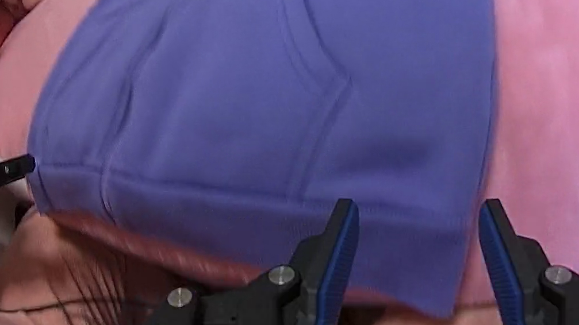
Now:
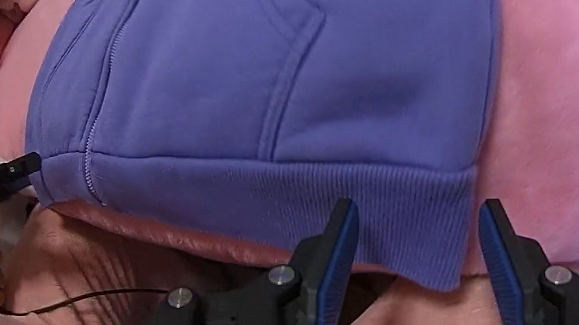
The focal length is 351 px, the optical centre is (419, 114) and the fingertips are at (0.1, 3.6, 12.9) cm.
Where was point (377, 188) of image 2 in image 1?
[392, 231]
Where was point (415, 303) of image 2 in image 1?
out of view
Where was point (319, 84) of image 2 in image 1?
[344, 141]
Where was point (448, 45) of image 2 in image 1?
[454, 117]
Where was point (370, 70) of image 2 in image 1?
[388, 133]
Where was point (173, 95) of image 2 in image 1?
[202, 132]
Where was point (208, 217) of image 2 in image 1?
[229, 246]
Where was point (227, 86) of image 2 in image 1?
[258, 132]
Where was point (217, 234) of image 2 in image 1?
[233, 260]
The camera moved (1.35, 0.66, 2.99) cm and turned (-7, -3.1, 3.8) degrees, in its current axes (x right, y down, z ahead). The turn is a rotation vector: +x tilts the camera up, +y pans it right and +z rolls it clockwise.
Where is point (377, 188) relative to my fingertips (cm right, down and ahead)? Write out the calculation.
Same point in image 1: (392, 231)
Lens distortion: small
Corrected for the turn = (392, 231) rotated by (7, 3.1, -3.8) degrees = (418, 186)
Disparity in x = 418 − 377 = 41 px
Pixels from centre = 418 − 419 = -1 px
Depth = (focal length × move right − pixels from centre × move ahead) ÷ disparity = (351 × 1.35 − (-1) × 2.99) ÷ 41 = (473.85 − (-2.99)) ÷ 41 = 476.84 ÷ 41 = 11.6 cm
Right of the camera = (x − centre x) × depth ÷ focal length = (377 − 419) × 11.6 ÷ 351 = -1.4 cm
Down from the camera = (y − centre y) × depth ÷ focal length = (188 − 114) × 11.6 ÷ 351 = 2.4 cm
Offset = (right, down, depth) − fingertips = (-1.4, 2.4, 11.6) − (0.1, 3.6, 12.9) = (-1.5, -1.2, -1.3) cm
Would closing now pinch that exact spot? maybe
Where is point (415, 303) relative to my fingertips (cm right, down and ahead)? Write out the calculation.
Same point in image 1: out of view, so can't triangulate
Depth ≈ 13.5 cm
Right of the camera ≈ -0.1 cm
Down from the camera ≈ 8.1 cm
Offset = (right, down, depth) − fingertips = (-0.1, 8.1, 13.5) − (0.1, 3.6, 12.9) = (-0.2, 4.5, 0.6) cm
Would closing now pinch that exact spot? no
